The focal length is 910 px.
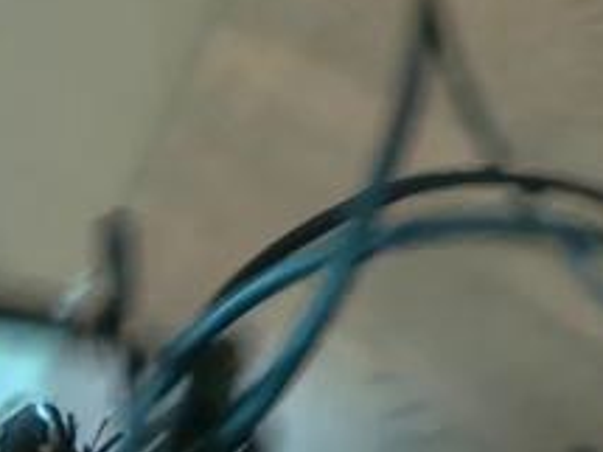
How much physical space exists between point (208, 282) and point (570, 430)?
0.40m

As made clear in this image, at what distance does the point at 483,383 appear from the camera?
543 mm

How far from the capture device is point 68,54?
0.90m

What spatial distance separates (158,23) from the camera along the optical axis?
94.2cm

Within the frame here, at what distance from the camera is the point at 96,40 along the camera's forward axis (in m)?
0.91

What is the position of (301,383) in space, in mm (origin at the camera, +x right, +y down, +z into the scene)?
(1, 111, 673)

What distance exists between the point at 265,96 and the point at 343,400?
12.50 inches

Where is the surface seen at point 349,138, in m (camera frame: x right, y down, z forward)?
(0.039, -0.069, 0.720)

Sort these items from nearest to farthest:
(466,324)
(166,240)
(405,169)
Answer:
(466,324) → (405,169) → (166,240)

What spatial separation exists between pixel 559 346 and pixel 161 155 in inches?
21.83

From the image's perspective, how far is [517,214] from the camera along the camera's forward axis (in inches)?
22.05

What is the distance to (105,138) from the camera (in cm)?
96.2

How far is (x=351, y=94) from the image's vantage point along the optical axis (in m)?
0.73

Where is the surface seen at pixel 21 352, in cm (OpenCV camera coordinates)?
(-31.6, 14.0, 107.9)

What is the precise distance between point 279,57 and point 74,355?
37.8cm

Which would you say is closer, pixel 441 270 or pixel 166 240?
pixel 441 270

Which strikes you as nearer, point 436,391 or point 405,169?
point 436,391

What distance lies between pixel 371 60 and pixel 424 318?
0.23 metres

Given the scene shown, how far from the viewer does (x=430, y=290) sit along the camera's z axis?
60.1 centimetres

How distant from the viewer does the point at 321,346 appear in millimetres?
669

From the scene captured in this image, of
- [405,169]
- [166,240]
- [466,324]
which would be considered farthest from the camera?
[166,240]

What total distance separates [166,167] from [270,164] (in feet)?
0.60
